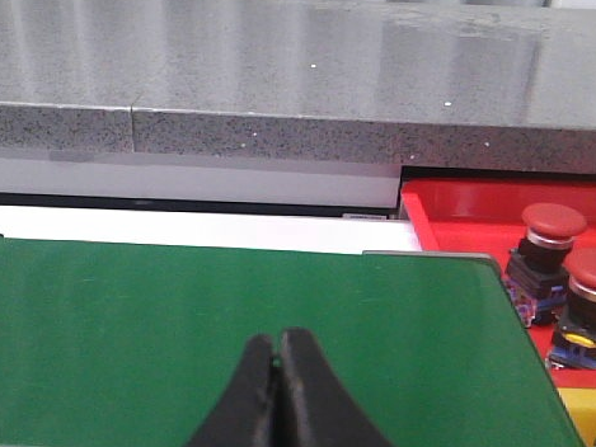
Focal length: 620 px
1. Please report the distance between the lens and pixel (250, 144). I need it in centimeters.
About 50 cm
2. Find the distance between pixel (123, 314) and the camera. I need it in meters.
About 0.30 m
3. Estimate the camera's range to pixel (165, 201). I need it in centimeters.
About 54 cm
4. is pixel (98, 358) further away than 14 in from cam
Nope
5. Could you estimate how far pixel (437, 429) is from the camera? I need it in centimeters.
About 25 cm
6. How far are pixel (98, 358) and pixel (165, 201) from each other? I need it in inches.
About 11 in
